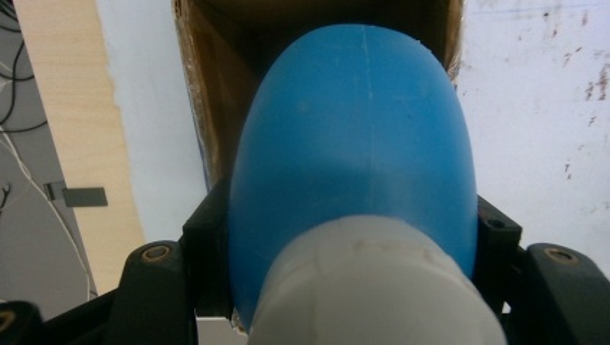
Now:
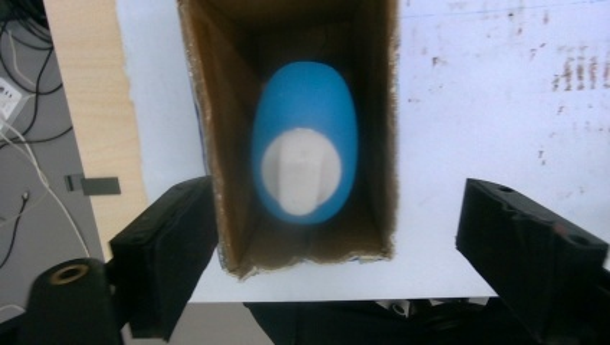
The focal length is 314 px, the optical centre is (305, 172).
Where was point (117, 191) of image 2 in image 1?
[103, 203]
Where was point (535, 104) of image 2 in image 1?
[565, 114]
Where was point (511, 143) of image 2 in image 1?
[536, 155]
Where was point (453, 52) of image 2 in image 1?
[480, 56]
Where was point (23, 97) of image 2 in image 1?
[1, 83]
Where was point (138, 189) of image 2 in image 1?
[127, 200]
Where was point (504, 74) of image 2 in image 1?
[533, 80]
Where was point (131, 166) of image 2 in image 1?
[118, 176]
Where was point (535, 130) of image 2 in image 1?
[563, 142]
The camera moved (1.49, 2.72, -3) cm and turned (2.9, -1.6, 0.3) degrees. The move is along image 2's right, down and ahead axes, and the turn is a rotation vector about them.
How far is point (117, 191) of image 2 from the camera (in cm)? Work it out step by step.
Same point in image 1: (103, 203)
Lens distortion: small
With the camera's turn undone = (103, 203) rotated by (-2.9, 1.6, -0.3) degrees = (114, 219)
Disparity in y = 219 - 191 = 28 px
Pixels from centre = 219 - 172 = 47 px
Depth = (focal length · move down - pixels from centre · move ahead) / disparity = (314 · 2.72 - 47 · (-3)) / 28 = (854.08 - (-141)) / 28 = 995.08 / 28 = 35.5 cm
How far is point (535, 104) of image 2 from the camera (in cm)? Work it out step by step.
Same point in image 1: (565, 114)
Lens distortion: small
With the camera's turn undone = (565, 114) rotated by (-2.9, 1.6, -0.3) degrees = (578, 128)
Disparity in x = 578 - 535 = 43 px
Pixels from centre = 578 - 305 = 273 px
Depth = (focal length · move right - pixels from centre · move ahead) / disparity = (314 · 1.49 - 273 · (-3)) / 43 = (467.86 - (-819)) / 43 = 1286.86 / 43 = 29.9 cm
